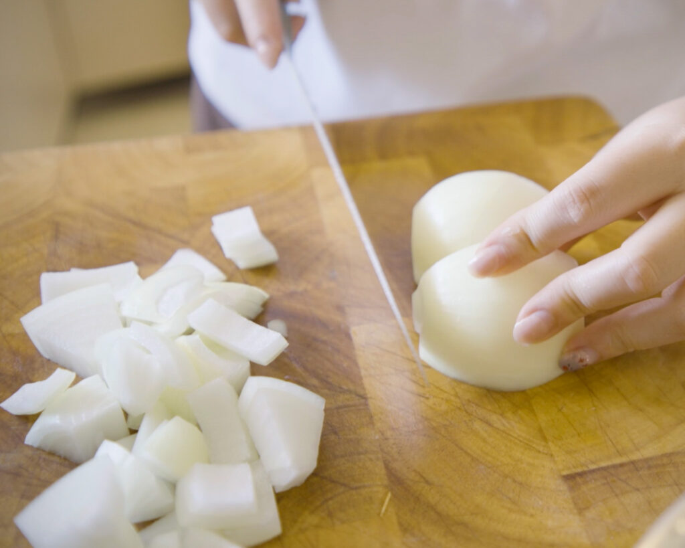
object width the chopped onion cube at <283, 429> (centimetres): 2.4
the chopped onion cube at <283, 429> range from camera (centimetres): 33.7
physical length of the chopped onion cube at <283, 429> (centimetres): 3.6
